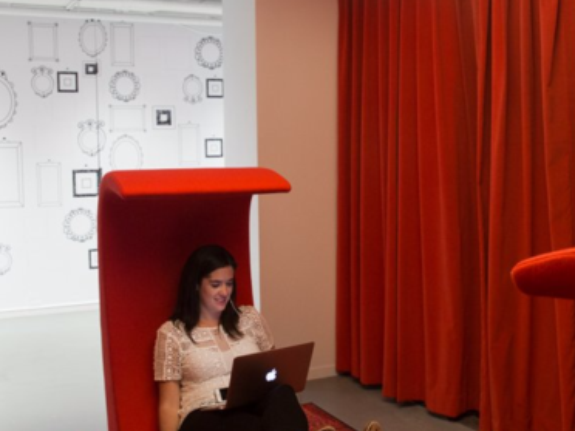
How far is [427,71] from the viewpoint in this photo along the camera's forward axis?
3.86m

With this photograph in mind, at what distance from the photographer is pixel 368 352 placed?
4353mm

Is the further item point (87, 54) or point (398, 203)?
point (87, 54)

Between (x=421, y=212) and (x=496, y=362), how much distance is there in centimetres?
82

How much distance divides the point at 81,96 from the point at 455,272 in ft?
13.1

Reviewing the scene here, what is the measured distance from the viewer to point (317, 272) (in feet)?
15.0

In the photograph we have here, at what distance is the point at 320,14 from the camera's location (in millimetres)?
4497

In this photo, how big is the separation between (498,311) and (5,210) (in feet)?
14.4

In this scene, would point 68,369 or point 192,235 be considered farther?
point 68,369

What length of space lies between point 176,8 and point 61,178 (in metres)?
1.69

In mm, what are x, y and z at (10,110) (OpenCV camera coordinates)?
(-2172, -824, 6456)

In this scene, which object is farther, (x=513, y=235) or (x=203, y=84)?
(x=203, y=84)

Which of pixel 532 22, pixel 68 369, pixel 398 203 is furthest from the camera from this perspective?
pixel 68 369

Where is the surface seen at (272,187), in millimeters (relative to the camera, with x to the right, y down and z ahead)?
(-49, -94, 2755)

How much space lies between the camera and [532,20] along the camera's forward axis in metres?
3.32

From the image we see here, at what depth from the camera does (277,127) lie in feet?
14.5

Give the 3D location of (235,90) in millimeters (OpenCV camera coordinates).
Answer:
(-291, -707, 4611)

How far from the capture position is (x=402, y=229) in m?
4.05

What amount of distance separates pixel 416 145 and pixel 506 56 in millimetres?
735

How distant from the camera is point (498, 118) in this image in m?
3.41

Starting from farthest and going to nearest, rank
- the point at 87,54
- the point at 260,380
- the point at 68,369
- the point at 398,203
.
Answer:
the point at 87,54
the point at 68,369
the point at 398,203
the point at 260,380

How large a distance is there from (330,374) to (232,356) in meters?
1.86

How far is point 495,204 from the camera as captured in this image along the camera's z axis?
345 centimetres
